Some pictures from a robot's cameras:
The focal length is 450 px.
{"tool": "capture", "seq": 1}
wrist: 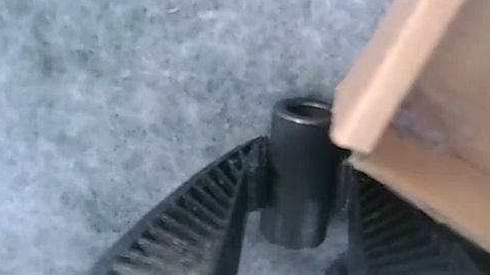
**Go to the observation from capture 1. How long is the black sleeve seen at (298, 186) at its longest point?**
roughly 4.3 cm

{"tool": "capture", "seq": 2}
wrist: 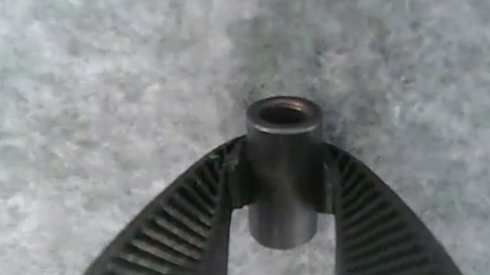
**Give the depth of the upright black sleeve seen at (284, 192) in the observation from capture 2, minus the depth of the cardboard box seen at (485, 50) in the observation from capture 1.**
-2.5 cm

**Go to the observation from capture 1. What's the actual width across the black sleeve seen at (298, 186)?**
roughly 2.0 cm

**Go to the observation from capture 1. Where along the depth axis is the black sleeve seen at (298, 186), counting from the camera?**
roughly 12.4 cm

